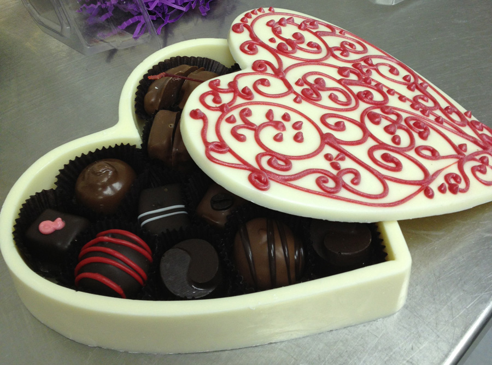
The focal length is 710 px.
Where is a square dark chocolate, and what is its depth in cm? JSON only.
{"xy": [52, 237], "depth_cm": 28.2}
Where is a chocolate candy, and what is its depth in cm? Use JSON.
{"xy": [113, 264], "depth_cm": 27.1}
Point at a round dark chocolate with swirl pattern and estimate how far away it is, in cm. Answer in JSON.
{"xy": [268, 254], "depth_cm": 27.8}
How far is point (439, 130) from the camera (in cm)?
30.7
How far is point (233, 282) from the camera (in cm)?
28.1
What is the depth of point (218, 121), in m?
0.290
